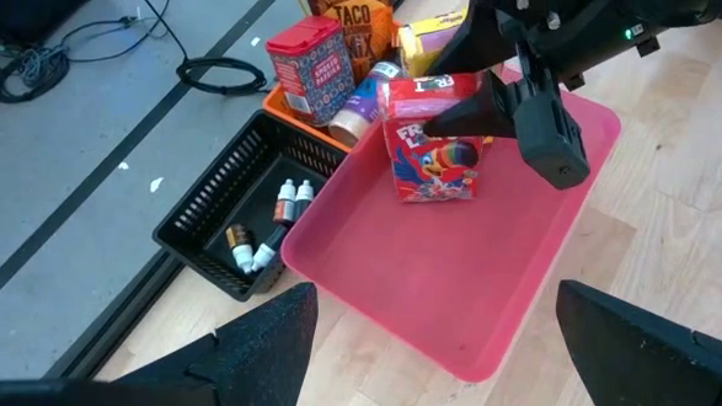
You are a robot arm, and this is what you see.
Operator: Find the black basket @ (272,153) in the image. Is the red cereal carton @ (436,161) to the right or left of it?
Robot: right
Operator: Is 50 centimeters forward too short, in the sense that the gripper's fingertips would stop short of the black basket @ (272,153)?
Robot: no
